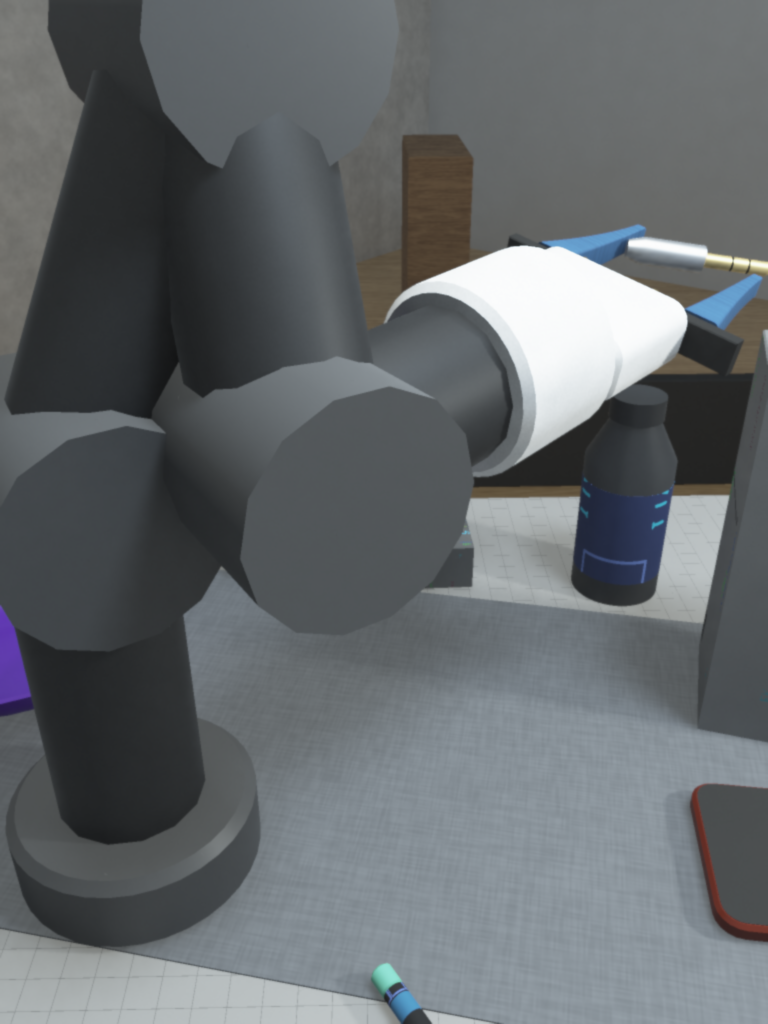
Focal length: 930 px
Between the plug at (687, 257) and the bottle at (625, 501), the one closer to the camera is the plug.
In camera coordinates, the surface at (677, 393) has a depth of 80.5 inches.
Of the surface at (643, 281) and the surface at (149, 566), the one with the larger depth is the surface at (643, 281).
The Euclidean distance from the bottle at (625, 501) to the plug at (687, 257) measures 5.5 inches.
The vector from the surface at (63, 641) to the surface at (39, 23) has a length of 110.4 inches.
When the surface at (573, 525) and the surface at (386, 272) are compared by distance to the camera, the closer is the surface at (573, 525).
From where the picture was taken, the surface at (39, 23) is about 100.8 inches away.
